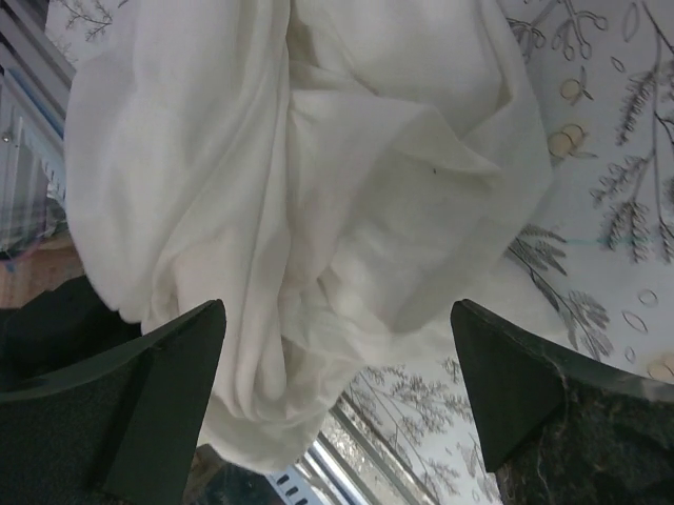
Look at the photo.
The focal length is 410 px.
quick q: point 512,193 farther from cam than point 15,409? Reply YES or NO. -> YES
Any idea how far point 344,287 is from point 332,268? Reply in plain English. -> The real-world distance between point 344,287 and point 332,268 is approximately 0.010 metres.
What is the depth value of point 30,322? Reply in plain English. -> Point 30,322 has a depth from the camera of 0.186 metres.
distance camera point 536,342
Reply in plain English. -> Point 536,342 sits 0.104 metres from the camera.
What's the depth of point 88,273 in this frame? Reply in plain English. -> The depth of point 88,273 is 0.187 metres.
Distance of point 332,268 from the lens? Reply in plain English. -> Measured from the camera, point 332,268 is 0.183 metres away.
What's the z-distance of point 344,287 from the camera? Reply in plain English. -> Point 344,287 appears at a camera distance of 0.184 metres.
